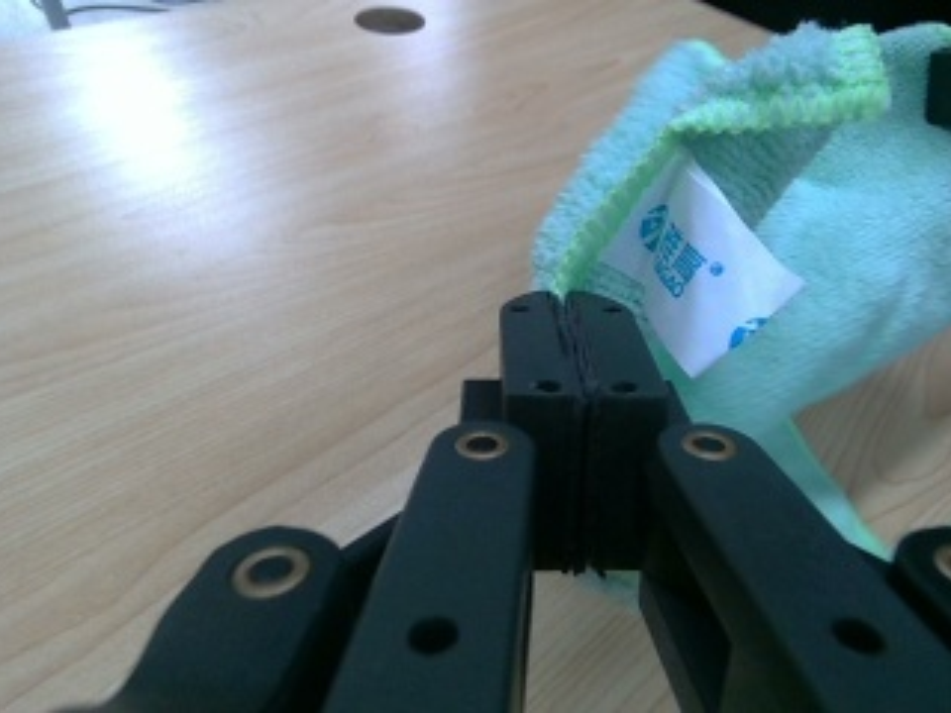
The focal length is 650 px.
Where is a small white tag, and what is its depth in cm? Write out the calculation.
Location: (714, 286)
Endpoints: (637, 205), (751, 335)
Size in the image = √((751 - 637)² + (335 - 205)²) = 173 px
Real size ≈ 3.6 cm
Depth = focal length × real size / size in the image = 650 × 3.6 / 173 = 13.5 cm
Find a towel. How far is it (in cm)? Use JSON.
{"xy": [887, 203], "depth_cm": 19.2}
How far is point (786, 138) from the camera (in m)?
0.126
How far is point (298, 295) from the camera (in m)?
0.260
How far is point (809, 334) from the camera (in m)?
0.178
